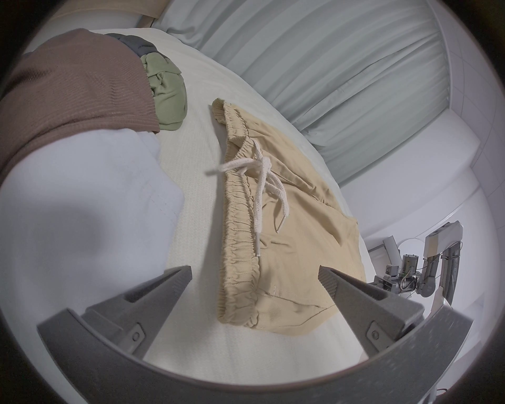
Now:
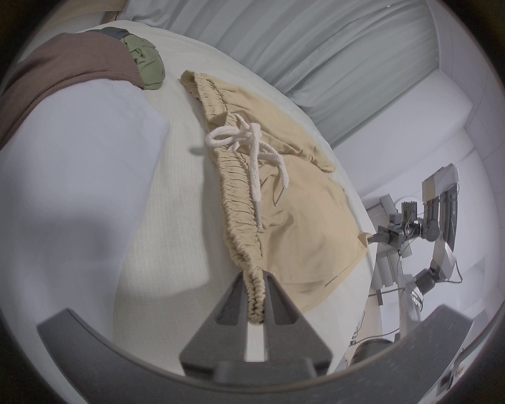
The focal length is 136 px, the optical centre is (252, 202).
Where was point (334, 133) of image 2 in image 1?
[343, 173]
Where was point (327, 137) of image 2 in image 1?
[335, 176]
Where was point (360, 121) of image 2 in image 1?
[370, 162]
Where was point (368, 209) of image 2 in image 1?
[371, 250]
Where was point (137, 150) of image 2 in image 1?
[143, 257]
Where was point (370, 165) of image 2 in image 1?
[376, 207]
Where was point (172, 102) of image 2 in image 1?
[189, 153]
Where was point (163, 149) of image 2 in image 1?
[174, 232]
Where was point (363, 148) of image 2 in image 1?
[370, 189]
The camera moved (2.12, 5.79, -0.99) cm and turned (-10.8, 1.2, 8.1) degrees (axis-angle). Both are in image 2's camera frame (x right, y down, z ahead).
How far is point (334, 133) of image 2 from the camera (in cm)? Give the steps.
In image 1: (343, 173)
Lens distortion: too large to triangulate
Depth ≈ 162.1 cm
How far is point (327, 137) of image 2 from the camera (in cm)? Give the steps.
In image 1: (335, 176)
Lens distortion: too large to triangulate
Depth ≈ 167.7 cm
